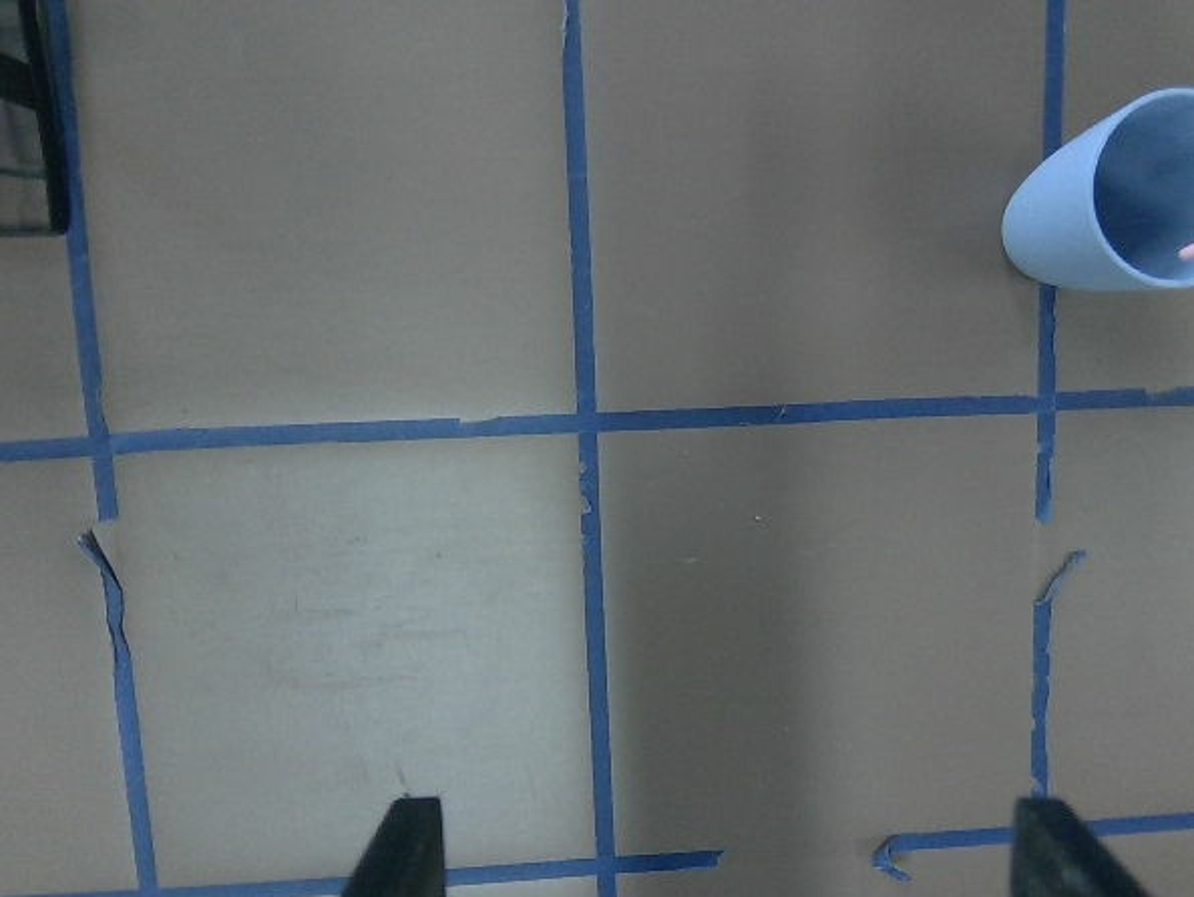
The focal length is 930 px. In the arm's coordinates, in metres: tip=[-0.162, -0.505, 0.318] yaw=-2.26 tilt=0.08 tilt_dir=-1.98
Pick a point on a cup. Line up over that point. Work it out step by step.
Cup: at (1168, 171)
Where the gripper would land: (631, 540)
Offset right in the picture ≈ 0.246 m
Offset up in the picture ≈ 0.173 m
Picture right, in the arm's axes = (cos(yaw), sin(yaw)) = (cos(-2.26), sin(-2.26)) = (-0.636, -0.772)
Picture up, in the arm's axes = (-sin(yaw), cos(yaw)) = (0.772, -0.636)
Move = offset right × picture right + offset up × picture up = 0.246 × (-0.636, -0.772) + 0.173 × (0.772, -0.636) = (-0.023, -0.300) m
New position = tip + move = (-0.162, -0.505) + (-0.023, -0.300) = (-0.185, -0.805) m
Length of the move = √((-0.023)² + (-0.300)²) = 0.301 m
Lined up before the move (within 0.02 m)? 0.301 ≥ 0.02, so no
